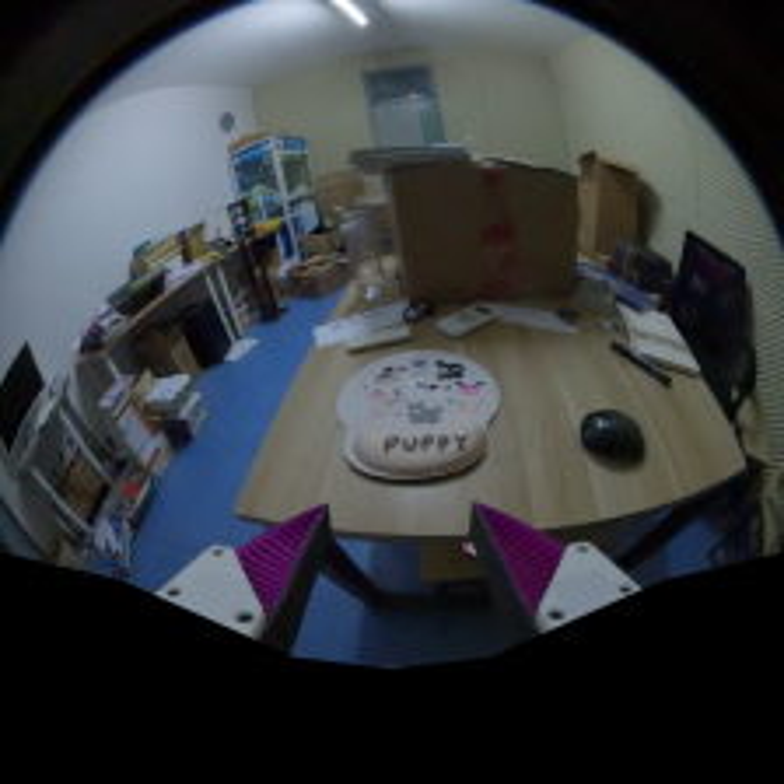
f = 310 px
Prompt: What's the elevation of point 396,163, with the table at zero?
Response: 32.0 cm.

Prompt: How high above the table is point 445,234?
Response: 16.1 cm.

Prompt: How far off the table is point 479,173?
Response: 29.1 cm.

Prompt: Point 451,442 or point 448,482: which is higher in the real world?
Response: Point 451,442.

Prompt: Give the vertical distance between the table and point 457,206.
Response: 21.8 cm.

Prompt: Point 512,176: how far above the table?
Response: 28.7 cm.

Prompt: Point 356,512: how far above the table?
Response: 0.0 cm.

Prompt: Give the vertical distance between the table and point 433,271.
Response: 8.2 cm.

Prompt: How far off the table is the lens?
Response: 29.6 cm.

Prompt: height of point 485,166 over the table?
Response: 30.5 cm.

